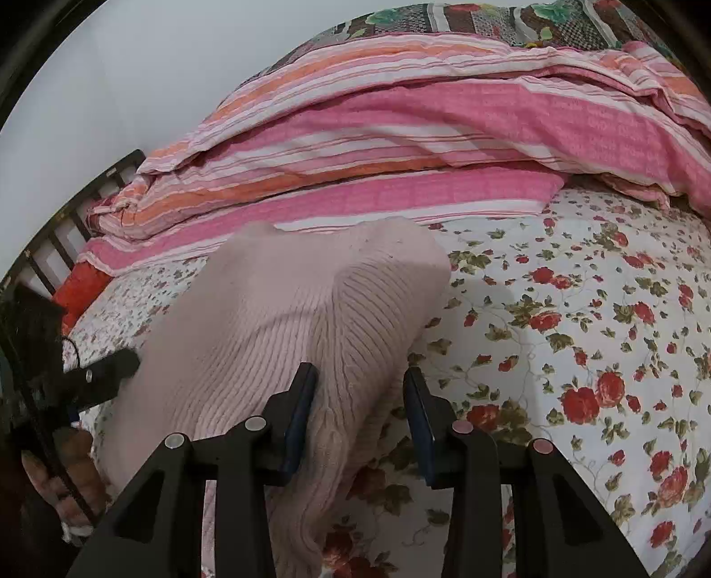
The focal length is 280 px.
How much distance separates the camera from the floral sheet at (581, 334) (centimeters)? Just the number.
=> 12.4
How much distance separates the camera from the surface at (199, 416) (centimeters)? Just the number.
=> 12.1
How much distance separates the camera from the surface at (528, 427) (centimeters)? Just the number.
=> 9.9
How much distance separates the camera from the surface at (212, 356) (centimeters)? Just the number.
=> 15.2
How much distance separates the camera from the surface at (165, 247) (centimeters)? Just the number.
=> 48.8
How much distance separates the camera from the surface at (427, 380) (centimeters)? Just the number.
=> 14.1
Estimate how far from the lens the surface at (192, 335) is. I need it in centimeters. Just the number.
=> 17.5
